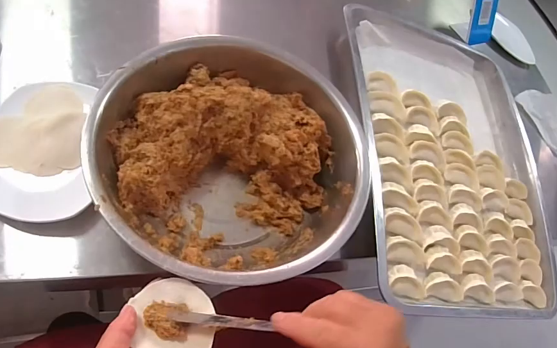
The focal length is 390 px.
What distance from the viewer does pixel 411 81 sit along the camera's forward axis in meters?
0.613

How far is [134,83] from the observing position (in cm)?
39.0

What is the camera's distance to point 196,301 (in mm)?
293

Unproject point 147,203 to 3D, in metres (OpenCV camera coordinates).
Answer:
(-0.130, 0.028, 0.378)

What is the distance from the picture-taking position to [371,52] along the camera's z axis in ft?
2.003

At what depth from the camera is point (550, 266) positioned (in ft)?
1.592

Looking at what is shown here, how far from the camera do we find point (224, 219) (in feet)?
1.360

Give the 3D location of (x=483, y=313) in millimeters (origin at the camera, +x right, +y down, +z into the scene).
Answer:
(255, 153, 409)

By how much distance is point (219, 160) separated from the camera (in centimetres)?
44.2

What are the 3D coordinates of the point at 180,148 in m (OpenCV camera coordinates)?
(-0.097, -0.027, 0.384)

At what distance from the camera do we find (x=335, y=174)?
0.432m

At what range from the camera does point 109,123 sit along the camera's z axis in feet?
1.189
